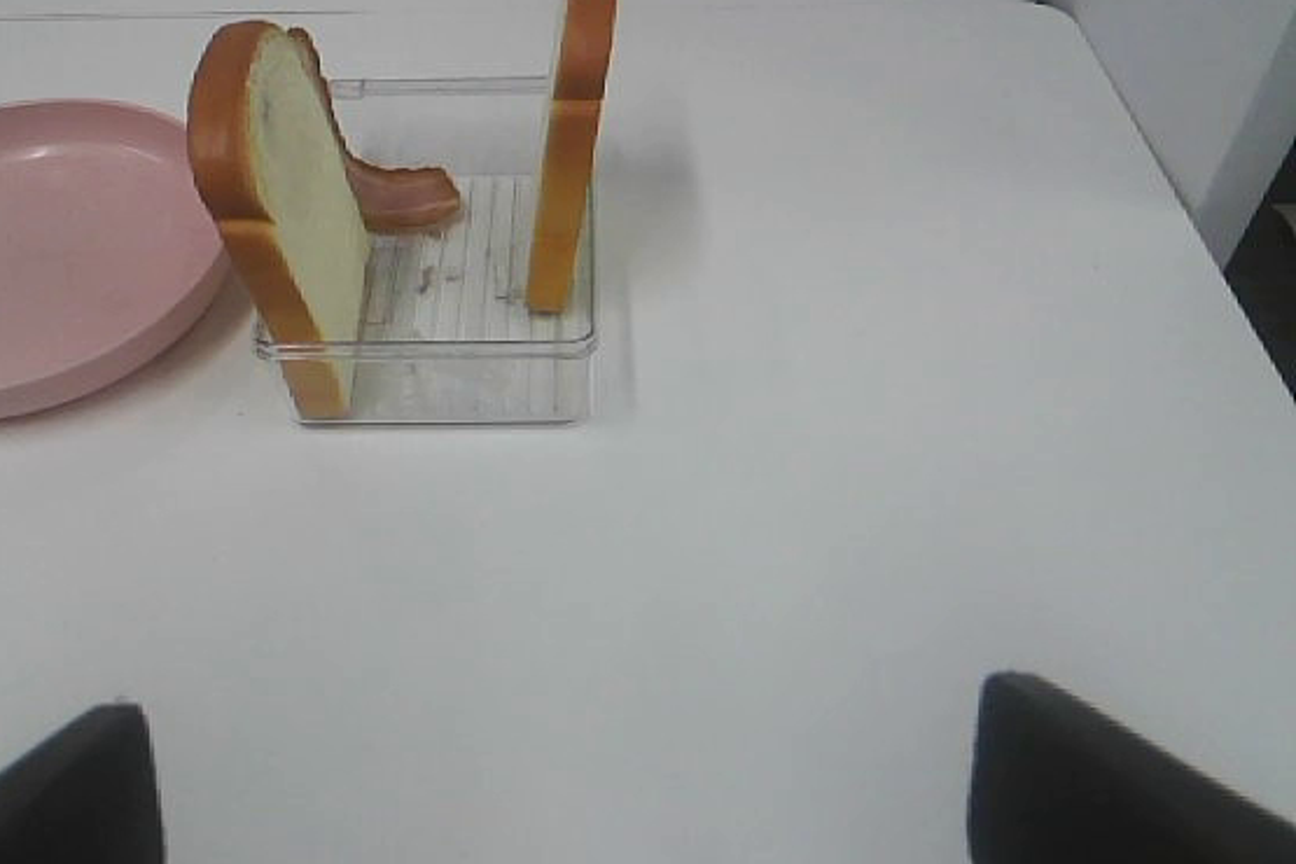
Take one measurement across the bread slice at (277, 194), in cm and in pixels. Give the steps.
Actual size ≈ 11.2 cm
Endpoints: (230, 27), (318, 339)
Size in the image = sqrt((318 - 230)^2 + (339 - 27)^2) = 324 px
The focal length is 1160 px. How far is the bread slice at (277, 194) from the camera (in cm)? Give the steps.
Distance = focal length * actual size / size in the image = 1160 * 11.2 / 324 = 40.1 cm
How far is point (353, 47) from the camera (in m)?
0.67
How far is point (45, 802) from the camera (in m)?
0.10
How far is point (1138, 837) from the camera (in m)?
0.09
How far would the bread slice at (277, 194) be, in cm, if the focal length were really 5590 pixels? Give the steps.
Distance = focal length * actual size / size in the image = 5590 * 11.2 / 324 = 193.2 cm
